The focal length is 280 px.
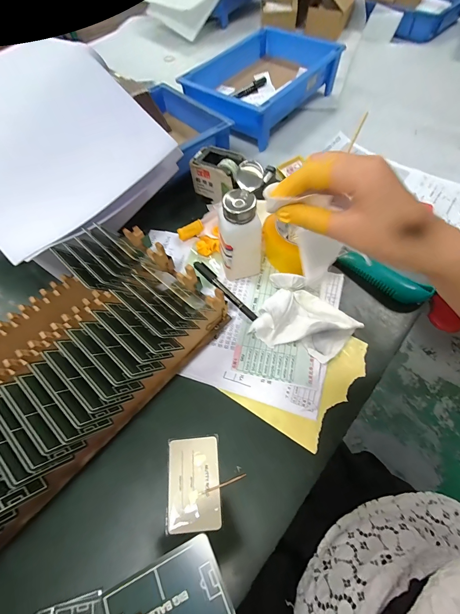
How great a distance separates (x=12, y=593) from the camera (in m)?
0.266

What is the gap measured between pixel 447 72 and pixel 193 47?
0.655 meters

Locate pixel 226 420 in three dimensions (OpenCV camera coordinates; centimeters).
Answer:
(-0.4, 13.4, 33.1)

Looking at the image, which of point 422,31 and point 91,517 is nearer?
point 91,517

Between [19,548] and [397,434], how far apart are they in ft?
3.439

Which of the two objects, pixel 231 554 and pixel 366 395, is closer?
pixel 231 554

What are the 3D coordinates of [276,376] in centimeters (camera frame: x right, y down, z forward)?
(5.8, 8.7, 35.0)

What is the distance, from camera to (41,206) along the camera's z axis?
0.371 m

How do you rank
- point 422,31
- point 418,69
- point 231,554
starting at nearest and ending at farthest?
1. point 231,554
2. point 418,69
3. point 422,31

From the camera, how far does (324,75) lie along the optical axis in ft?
2.004

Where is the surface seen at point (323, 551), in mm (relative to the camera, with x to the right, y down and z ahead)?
(118, 307, 352)

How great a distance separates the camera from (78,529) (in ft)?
0.939

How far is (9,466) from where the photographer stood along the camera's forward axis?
217 mm

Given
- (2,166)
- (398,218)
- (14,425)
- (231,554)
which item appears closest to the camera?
(398,218)

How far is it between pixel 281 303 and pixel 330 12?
0.873 meters

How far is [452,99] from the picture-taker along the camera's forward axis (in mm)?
589

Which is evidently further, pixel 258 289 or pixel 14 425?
pixel 258 289

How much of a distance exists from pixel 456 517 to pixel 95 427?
0.438 meters

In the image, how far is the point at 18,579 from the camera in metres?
0.268

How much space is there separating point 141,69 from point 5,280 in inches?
27.64

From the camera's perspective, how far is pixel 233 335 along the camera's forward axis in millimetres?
381

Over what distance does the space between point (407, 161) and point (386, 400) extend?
81.3 cm

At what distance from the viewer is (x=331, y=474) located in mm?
428
